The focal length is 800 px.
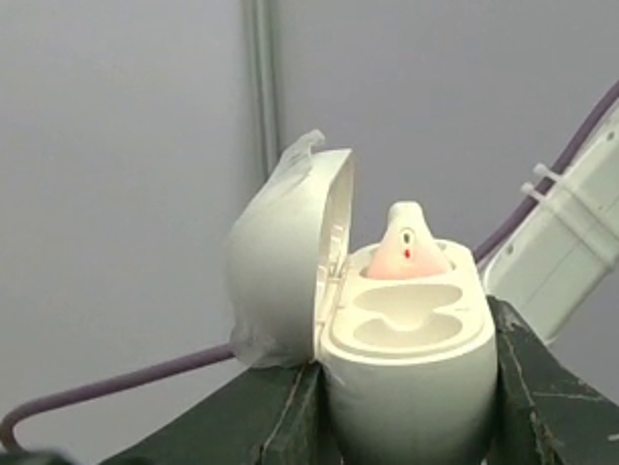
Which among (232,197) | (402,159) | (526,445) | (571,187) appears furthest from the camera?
(232,197)

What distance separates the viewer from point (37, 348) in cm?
84.9

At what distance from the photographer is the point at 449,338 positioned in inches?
4.14

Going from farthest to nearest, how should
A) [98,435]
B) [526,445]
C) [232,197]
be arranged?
[232,197] > [98,435] > [526,445]

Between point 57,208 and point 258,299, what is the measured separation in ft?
2.66

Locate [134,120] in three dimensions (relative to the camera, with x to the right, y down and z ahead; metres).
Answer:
(-0.201, -0.131, 0.954)

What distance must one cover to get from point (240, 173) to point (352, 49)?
0.23 m

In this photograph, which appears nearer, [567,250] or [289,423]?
[289,423]

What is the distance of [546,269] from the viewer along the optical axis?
42.6 cm

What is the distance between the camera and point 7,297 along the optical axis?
2.700 feet

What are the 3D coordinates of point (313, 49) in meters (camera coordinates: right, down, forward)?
(0.007, -0.246, 1.071)

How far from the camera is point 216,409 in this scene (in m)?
0.10

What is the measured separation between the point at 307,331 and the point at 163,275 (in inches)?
35.53

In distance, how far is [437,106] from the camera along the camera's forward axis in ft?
3.17

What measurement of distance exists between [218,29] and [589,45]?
19.16 inches

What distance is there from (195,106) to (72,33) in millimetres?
189

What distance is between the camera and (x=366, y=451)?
0.332 ft

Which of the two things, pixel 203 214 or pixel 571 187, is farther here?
pixel 203 214

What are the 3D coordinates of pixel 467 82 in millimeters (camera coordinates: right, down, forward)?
(191, -181, 938)

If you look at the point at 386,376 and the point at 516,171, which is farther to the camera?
the point at 516,171

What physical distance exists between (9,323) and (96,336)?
0.345 ft

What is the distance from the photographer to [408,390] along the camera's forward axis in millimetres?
95

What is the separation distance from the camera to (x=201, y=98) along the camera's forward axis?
3.412 ft
